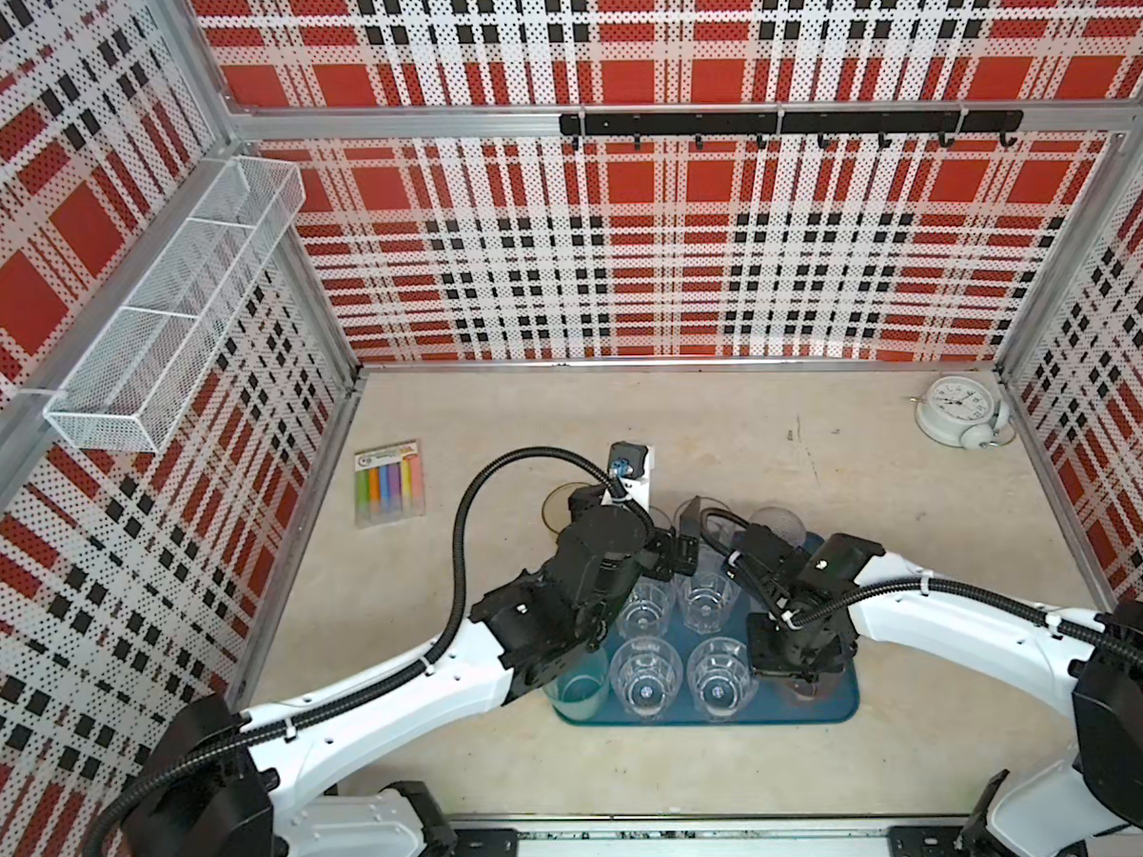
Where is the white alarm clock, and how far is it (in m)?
(956, 409), 1.113 m
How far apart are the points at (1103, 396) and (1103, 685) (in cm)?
73.2
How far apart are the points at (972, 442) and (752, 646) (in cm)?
55.3
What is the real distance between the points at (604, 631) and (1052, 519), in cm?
77.1
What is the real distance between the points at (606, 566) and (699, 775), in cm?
39.4
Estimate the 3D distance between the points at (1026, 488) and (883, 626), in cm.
64.2
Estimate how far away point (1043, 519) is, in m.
1.04
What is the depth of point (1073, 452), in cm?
109.4
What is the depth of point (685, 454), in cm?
110.5
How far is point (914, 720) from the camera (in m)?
0.84
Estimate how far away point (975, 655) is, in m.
0.51
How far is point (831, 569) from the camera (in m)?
0.60
